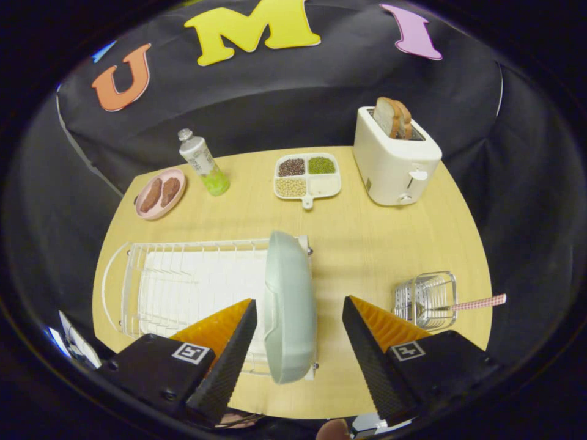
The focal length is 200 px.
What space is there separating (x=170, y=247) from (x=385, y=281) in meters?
0.485

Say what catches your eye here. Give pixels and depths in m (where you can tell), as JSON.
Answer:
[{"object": "spoon", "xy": [463, 305]}, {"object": "dish rack", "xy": [191, 287], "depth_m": 0.348}, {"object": "bottle", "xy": [203, 162], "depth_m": 0.400}, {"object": "toaster", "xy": [395, 162], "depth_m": 0.296}, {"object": "plate", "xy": [288, 308]}, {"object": "table", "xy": [368, 244], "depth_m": 0.370}]

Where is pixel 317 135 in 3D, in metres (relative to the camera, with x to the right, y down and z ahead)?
(0.077, -0.320, 0.594)

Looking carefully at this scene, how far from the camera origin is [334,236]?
393mm

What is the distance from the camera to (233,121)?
1.746ft

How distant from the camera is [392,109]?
26.5 cm

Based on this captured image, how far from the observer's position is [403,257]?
34.2cm

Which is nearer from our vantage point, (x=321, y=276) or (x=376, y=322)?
(x=376, y=322)

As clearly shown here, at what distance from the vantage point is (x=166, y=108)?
43.2 centimetres

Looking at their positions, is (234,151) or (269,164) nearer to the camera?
(269,164)

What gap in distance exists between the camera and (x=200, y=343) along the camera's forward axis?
7.3 centimetres

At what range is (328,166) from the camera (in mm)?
496

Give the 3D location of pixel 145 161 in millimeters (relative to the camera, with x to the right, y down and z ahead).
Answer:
(-623, -286, 615)

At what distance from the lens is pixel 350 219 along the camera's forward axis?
1.347ft

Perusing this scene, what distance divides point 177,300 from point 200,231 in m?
0.196

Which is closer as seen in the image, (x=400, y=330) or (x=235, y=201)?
(x=400, y=330)

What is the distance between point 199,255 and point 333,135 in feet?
1.859

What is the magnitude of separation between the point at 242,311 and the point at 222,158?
60.8 cm
